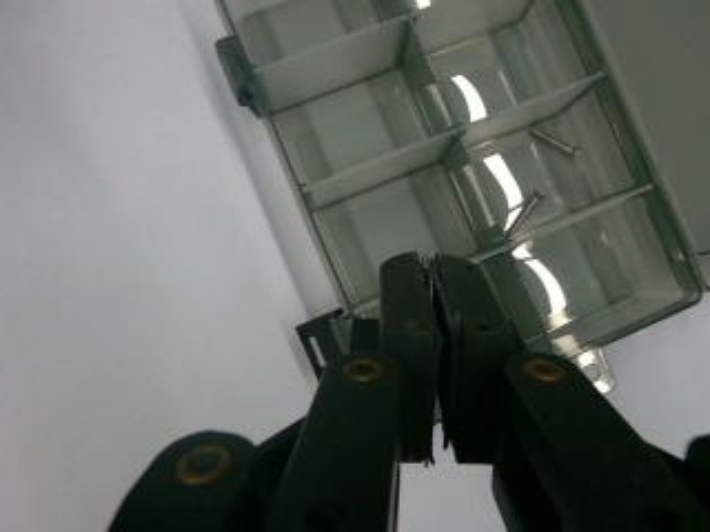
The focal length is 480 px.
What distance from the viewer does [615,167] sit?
0.718 feet

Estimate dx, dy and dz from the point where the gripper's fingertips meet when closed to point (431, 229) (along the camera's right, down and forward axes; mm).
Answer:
(19, -25, 108)

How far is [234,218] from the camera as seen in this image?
22.0 centimetres

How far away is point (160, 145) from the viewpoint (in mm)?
221

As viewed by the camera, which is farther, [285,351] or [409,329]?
[285,351]

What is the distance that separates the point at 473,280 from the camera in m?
0.089

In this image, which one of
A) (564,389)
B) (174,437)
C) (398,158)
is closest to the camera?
(564,389)

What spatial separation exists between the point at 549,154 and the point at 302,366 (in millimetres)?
151

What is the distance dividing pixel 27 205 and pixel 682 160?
30.0 cm

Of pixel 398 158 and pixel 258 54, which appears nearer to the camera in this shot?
pixel 398 158

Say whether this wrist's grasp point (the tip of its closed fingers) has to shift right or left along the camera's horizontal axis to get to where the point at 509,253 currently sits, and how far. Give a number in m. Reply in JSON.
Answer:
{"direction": "right", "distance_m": 0.043}

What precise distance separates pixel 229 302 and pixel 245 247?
2.6 centimetres

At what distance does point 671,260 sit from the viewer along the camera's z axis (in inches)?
7.42

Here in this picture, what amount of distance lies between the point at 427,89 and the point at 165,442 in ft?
0.623

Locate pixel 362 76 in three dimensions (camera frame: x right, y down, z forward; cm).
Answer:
(0.4, -8.7, 22.0)

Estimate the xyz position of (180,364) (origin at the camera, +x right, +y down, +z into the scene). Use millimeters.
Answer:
(-76, 43, 216)

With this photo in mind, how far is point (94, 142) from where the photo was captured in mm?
221

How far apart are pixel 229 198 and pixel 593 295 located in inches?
6.84

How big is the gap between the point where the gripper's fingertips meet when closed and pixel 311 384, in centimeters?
11.9

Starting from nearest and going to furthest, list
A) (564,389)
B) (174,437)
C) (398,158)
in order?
(564,389) → (398,158) → (174,437)

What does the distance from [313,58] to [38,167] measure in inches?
5.24

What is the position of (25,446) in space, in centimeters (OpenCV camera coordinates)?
(-14.1, 7.8, 21.3)

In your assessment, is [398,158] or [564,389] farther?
[398,158]

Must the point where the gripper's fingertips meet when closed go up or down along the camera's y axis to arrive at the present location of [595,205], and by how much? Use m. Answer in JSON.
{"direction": "up", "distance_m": 0.033}

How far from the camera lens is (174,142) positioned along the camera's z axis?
22.1 centimetres

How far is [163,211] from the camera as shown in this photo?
219 millimetres

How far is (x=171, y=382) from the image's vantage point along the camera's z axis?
8.48 inches
